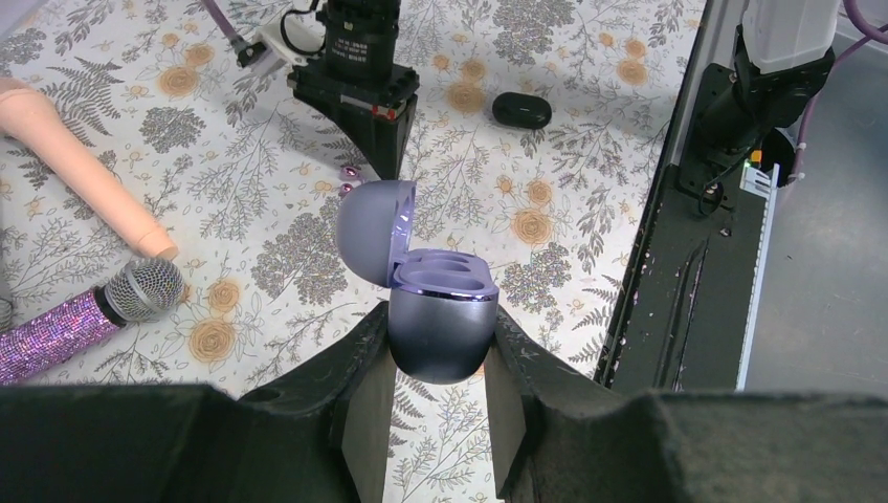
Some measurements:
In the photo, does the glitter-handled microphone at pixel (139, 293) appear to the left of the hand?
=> yes
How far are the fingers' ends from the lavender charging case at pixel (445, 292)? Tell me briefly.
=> 0.044m from the fingertips.
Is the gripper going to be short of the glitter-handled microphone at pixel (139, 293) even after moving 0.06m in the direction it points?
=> yes
